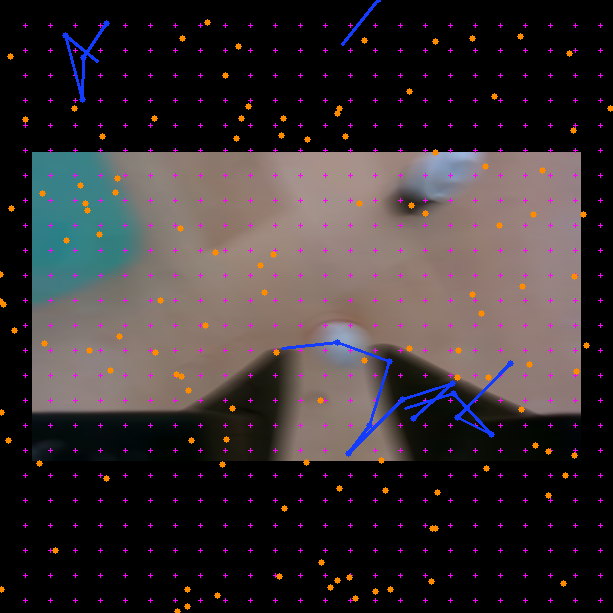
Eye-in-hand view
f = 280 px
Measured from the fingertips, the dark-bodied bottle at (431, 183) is 8 cm away.
